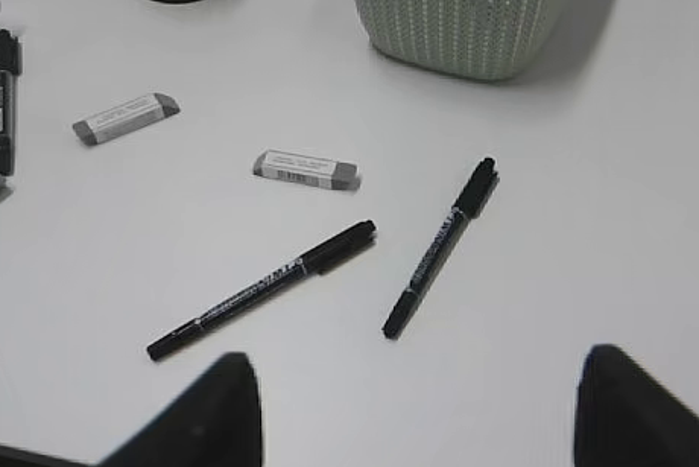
Which border of the image, left or right, is farther from the basket at pixel (482, 35)? Answer: Left
Is the eraser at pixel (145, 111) lost if only the left half of the frame is kept? Answer: No
